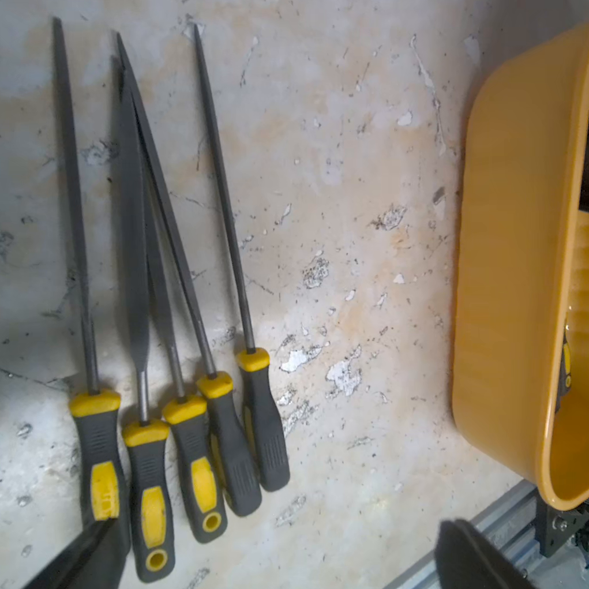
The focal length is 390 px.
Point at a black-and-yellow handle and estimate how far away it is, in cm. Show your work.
Location: (187, 412)
Edge pixels: (183, 399), (210, 541)
Span in pixels = √((210 − 183)² + (541 − 399)²) = 145 px
Physical span ≈ 6.0 cm
Depth = focal length × physical span / span in pixels = 390 × 6.0 / 145 = 16.1 cm
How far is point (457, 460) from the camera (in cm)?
27.2
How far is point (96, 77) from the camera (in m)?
0.13
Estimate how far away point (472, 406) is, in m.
0.23
